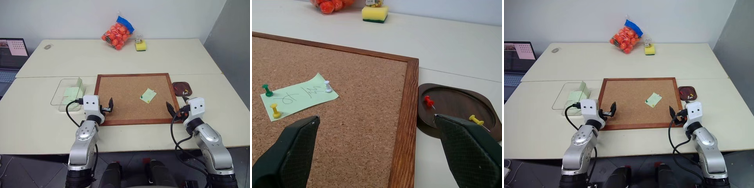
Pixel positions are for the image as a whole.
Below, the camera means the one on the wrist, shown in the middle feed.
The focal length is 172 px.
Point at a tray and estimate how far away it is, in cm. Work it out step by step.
Pixel: (484, 109)
Edge pixels: (417, 110), (496, 113)
Span in the image = √((496 - 417)² + (113 - 110)²) = 79 px
Real span ≈ 9.0 cm
Depth = focal length × real span / span in the image = 172 × 9.0 / 79 = 19.6 cm
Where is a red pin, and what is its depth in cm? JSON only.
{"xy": [428, 101], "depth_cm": 19.9}
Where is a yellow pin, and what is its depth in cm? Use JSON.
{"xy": [275, 111], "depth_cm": 16.9}
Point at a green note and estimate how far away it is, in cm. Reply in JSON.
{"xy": [299, 97], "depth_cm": 19.6}
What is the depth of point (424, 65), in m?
0.294
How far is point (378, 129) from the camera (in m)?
0.166
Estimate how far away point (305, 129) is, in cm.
8.0
